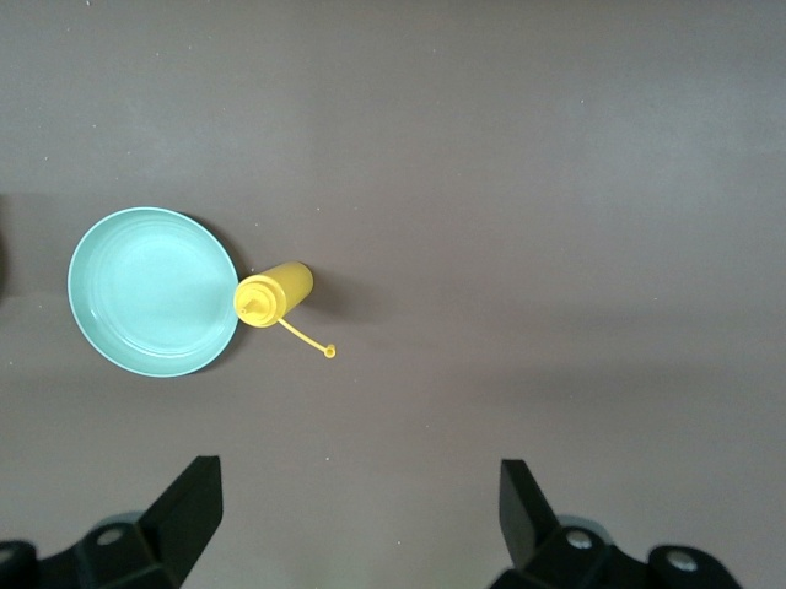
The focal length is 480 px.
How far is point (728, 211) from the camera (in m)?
0.54
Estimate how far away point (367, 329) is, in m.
0.57
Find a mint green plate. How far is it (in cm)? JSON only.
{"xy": [151, 275], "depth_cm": 55.6}
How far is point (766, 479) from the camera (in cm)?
60.4
